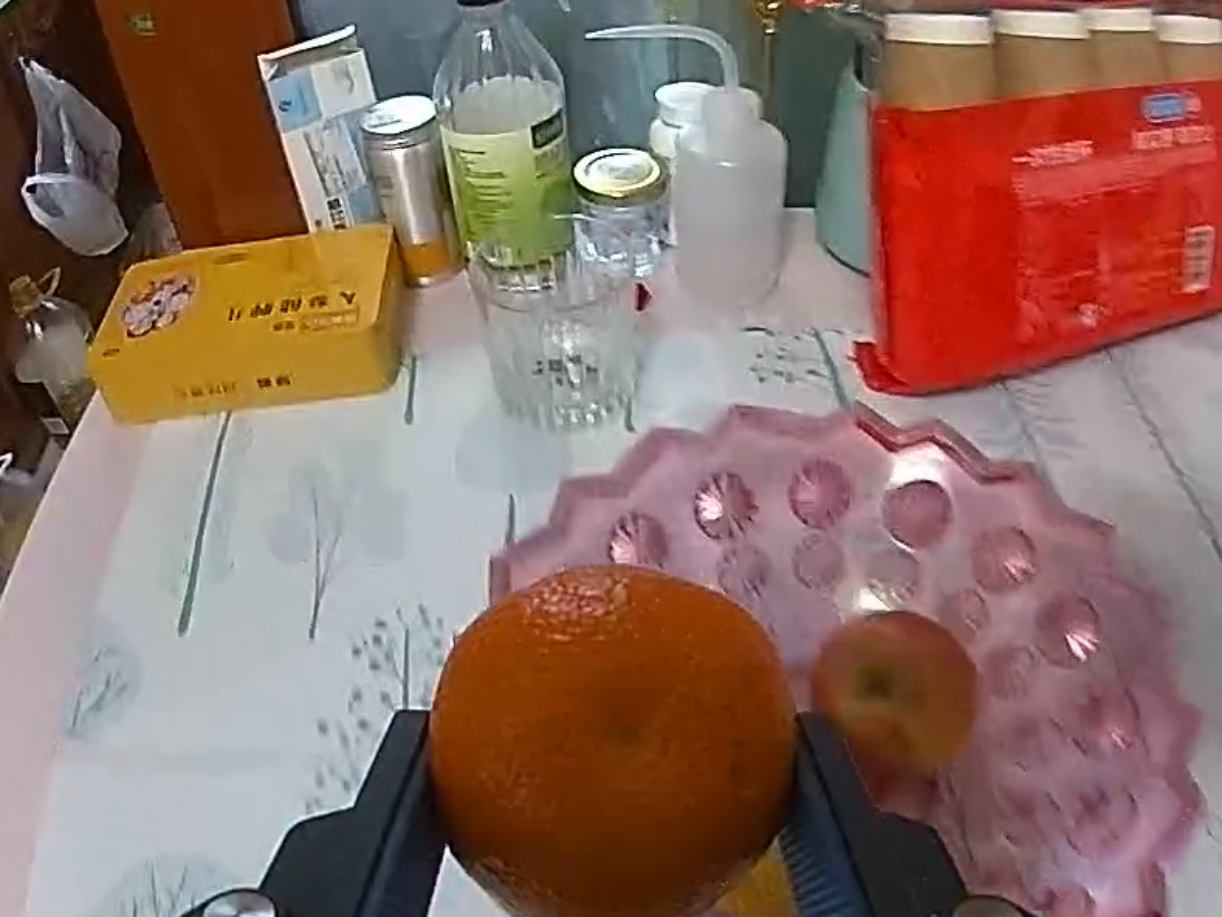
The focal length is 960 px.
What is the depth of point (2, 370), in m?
1.39
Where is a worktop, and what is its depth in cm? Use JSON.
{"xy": [234, 566], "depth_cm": 45.4}
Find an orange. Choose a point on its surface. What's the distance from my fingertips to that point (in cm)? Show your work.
Where the fingertips would meet: pixel (596, 747), depth ~ 13.1 cm
Orange: pixel (614, 747), depth ~ 9.7 cm
Forward = object depth - fingertip depth = 9.7 - 13.1 = -3.4 cm
Right of the fingertips ~ 0.2 cm
Down from the fingertips ~ -0.9 cm
Straight-line distance = sqrt(forward**2 + right**2 + down**2) = sqrt((-3.4)**2 + 0.2**2 + (-0.9)**2) = 3.5 cm
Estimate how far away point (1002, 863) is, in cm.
31.6
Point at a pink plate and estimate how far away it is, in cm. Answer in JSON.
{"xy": [1070, 690], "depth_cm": 34.4}
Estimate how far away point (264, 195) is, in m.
0.61
